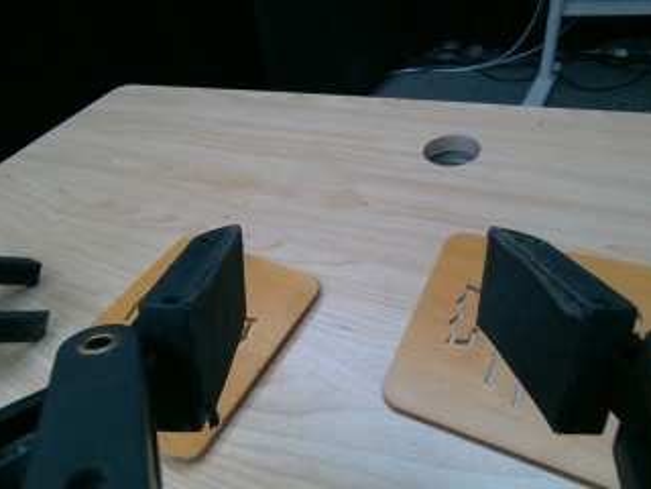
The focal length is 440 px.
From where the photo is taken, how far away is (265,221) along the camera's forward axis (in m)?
0.373

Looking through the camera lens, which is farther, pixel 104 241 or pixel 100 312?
pixel 104 241

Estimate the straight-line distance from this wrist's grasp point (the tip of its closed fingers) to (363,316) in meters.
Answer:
0.177

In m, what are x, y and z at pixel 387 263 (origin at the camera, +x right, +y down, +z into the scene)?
(0.044, 0.014, 0.313)

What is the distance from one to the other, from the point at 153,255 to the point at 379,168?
0.209 m

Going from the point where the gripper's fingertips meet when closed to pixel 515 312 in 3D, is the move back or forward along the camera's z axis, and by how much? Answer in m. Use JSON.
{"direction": "back", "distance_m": 0.024}

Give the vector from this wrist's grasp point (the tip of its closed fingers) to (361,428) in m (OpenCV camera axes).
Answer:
(0.010, 0.089, 0.120)

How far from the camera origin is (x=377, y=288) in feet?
0.978

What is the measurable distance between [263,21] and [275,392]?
1588 mm

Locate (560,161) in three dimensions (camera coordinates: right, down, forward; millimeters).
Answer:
(189, -66, 354)

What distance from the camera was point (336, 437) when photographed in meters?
0.232

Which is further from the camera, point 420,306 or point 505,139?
point 505,139

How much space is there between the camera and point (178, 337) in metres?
0.072

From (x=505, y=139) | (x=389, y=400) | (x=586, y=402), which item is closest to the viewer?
(x=586, y=402)

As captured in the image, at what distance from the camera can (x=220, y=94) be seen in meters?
0.581

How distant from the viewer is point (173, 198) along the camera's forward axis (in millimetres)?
428

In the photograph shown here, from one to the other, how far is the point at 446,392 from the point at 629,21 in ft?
6.384

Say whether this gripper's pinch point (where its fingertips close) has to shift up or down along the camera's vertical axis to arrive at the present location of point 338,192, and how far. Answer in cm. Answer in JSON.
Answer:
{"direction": "up", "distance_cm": 5.3}

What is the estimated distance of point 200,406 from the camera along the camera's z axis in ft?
0.251

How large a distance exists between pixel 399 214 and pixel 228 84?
4.528 ft

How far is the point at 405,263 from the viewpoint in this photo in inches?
12.18

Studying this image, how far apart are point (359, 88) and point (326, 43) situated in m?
0.257

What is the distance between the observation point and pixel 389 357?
10.21 inches

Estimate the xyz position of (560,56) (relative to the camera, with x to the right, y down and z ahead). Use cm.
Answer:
(93.2, -74.7, 174.0)

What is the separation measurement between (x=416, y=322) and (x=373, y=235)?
8.8 cm

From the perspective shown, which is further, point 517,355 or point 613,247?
point 613,247

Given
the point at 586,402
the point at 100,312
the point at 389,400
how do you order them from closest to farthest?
the point at 586,402 < the point at 389,400 < the point at 100,312
